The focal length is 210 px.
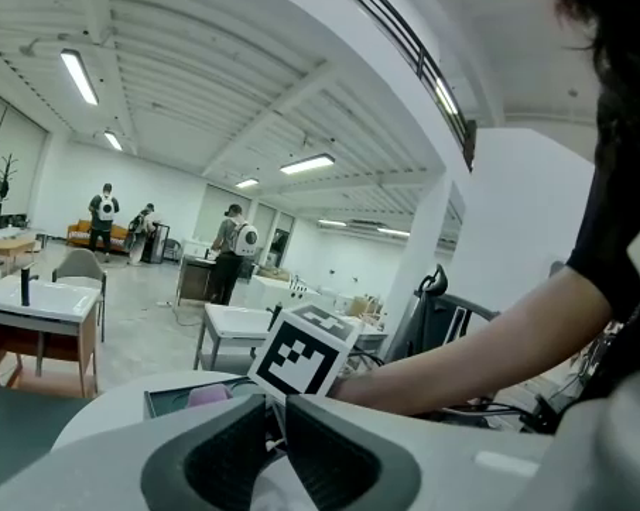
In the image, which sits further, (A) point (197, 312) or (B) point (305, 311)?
(A) point (197, 312)

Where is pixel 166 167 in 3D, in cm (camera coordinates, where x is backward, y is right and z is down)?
(-411.8, -347.3, -223.5)

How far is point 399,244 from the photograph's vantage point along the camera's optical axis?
4.672 metres

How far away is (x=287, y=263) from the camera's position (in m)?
4.791

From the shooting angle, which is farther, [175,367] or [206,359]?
[175,367]

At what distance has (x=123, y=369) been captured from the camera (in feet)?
3.591

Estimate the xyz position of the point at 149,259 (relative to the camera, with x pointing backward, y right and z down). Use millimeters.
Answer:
(-4170, -4100, -53)

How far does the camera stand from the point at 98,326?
53.78 inches

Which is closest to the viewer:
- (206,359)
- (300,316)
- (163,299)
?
(300,316)

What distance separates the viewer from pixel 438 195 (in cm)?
220.2

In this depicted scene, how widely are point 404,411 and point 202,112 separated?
3.670 meters

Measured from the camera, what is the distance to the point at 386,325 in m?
2.170

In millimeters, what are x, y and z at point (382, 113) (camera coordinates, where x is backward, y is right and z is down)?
(-2057, 669, -1456)

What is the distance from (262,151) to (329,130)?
59.33 inches

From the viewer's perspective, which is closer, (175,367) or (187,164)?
(175,367)

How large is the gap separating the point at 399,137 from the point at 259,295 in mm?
3288

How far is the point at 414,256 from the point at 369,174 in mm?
1875

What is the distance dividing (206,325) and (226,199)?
13.561ft

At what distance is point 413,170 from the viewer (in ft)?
9.706

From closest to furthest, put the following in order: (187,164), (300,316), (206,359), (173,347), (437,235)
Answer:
(300,316) < (206,359) < (173,347) < (437,235) < (187,164)

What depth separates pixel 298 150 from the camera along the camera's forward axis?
10.904 feet

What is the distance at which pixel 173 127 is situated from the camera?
2968 mm

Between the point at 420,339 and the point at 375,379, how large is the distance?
3.413 ft
